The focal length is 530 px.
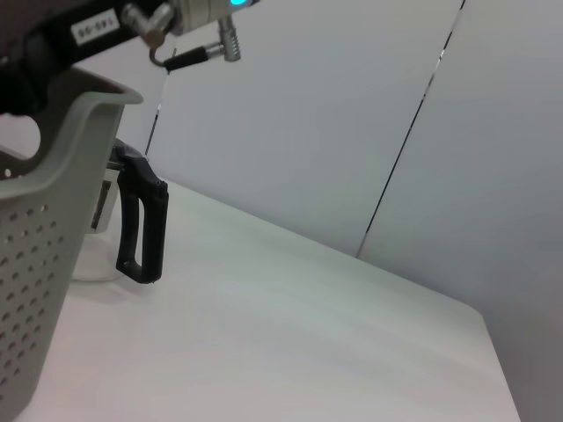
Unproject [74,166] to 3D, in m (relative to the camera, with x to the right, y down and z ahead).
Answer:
(-0.090, -0.022, 0.241)

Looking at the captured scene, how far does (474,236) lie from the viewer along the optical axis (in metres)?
0.807

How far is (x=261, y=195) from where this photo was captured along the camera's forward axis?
2.838 feet

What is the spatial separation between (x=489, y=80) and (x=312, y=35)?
26.0cm

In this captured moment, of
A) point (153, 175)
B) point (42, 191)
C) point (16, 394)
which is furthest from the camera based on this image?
point (153, 175)

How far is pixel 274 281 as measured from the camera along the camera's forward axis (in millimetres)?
624

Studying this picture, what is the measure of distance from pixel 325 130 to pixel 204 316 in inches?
16.74

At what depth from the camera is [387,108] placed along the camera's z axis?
798mm

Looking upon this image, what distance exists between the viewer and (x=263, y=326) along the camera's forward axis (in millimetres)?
509

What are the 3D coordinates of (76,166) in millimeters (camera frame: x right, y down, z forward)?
(-90, -22, 244)

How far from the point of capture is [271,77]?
32.25 inches

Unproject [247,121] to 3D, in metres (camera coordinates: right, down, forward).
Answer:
(-0.044, -0.147, 0.842)

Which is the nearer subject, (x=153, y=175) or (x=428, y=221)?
(x=153, y=175)

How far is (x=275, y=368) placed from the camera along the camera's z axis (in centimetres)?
44.7

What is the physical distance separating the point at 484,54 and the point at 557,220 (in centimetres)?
25.9

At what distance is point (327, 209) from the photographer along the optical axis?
848 millimetres

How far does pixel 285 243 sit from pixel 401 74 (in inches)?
11.79

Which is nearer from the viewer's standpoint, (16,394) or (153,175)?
(16,394)

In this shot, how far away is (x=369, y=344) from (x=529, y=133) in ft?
1.366

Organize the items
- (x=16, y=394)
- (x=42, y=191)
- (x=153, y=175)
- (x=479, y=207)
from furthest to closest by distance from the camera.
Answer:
(x=479, y=207), (x=153, y=175), (x=16, y=394), (x=42, y=191)

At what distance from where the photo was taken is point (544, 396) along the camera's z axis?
32.51 inches

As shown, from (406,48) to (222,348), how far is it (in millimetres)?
534
